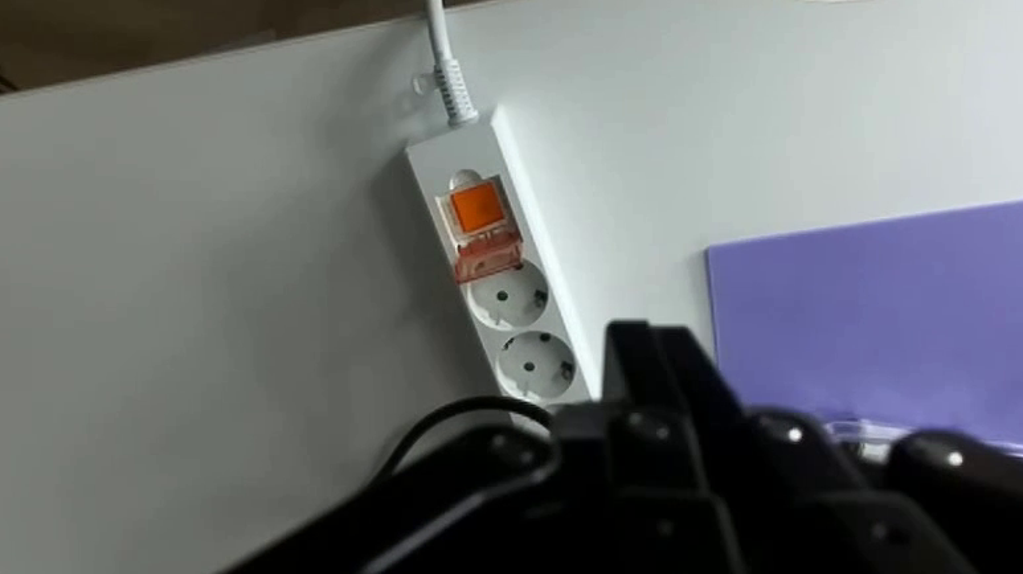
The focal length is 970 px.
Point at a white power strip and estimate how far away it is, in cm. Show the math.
Pixel: (479, 200)
Edge pixels: (458, 285), (550, 252)
Size in pixels = sqrt((550 - 458)**2 + (285 - 252)**2) = 98 px
Actual size ~ 4.9 cm
Distance = focal length * actual size / size in pixels = 970 * 4.9 / 98 = 48.5 cm
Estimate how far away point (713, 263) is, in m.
0.51
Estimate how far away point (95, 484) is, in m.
0.59
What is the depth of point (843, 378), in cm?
52.0
